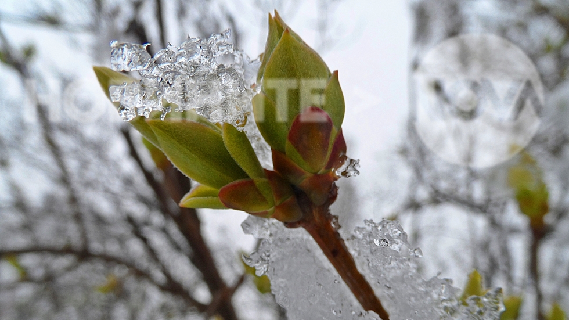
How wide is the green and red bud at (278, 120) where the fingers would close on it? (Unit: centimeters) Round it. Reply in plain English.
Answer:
The green and red bud at (278, 120) has a width of 2 centimeters.
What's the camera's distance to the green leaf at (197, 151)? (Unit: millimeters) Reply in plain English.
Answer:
The distance between the lens and the green leaf at (197, 151) is 52 millimeters.
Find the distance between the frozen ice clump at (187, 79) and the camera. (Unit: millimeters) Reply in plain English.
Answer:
The camera is separated from the frozen ice clump at (187, 79) by 49 millimeters.
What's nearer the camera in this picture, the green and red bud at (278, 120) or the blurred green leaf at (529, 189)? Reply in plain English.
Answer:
In the depth comparison of the green and red bud at (278, 120) and the blurred green leaf at (529, 189), the closer one is the green and red bud.
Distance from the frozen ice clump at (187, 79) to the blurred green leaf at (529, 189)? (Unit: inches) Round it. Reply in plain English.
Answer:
The direct distance between the blurred green leaf at (529, 189) and the frozen ice clump at (187, 79) works out to 4 inches.
